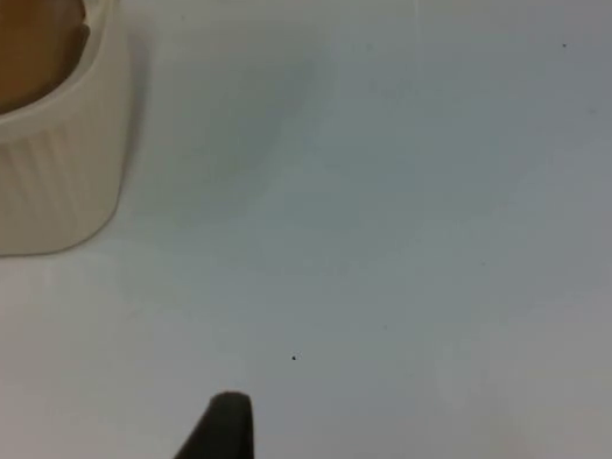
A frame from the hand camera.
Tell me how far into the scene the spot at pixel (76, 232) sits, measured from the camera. The camera is 49.8 centimetres from the spot at pixel (76, 232).
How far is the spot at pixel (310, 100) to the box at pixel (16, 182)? 26.4 centimetres or so.
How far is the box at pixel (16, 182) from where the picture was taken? The depth is 44.5 centimetres.
